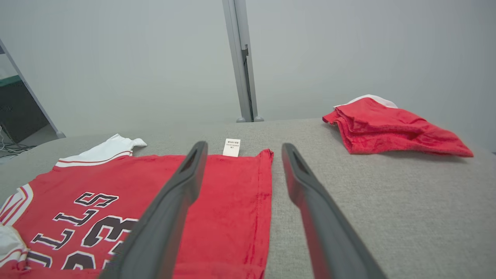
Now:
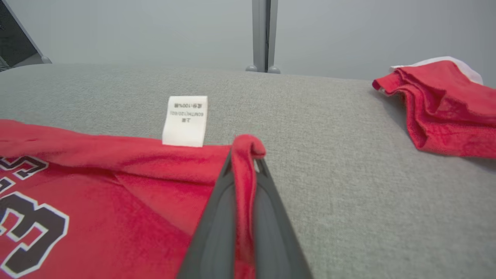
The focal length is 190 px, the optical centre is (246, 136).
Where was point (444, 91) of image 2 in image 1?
[353, 117]
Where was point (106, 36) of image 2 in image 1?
[118, 110]
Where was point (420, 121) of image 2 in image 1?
[348, 136]
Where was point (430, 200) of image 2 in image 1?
[356, 178]
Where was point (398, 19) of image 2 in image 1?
[340, 71]
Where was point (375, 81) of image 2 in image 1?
[323, 117]
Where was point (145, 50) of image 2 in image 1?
[152, 117]
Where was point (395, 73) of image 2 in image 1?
[335, 110]
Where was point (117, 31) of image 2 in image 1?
[129, 105]
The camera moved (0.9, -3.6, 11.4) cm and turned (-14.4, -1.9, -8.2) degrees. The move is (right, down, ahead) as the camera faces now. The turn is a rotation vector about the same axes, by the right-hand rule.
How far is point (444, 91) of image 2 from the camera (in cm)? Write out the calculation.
Match in image 1: (353, 117)
Lens distortion: too large to triangulate
Depth by eye ≈ 16.1 cm
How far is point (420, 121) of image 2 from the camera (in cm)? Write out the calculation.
Match in image 1: (348, 136)
Lens distortion: too large to triangulate
Depth by eye ≈ 17.9 cm
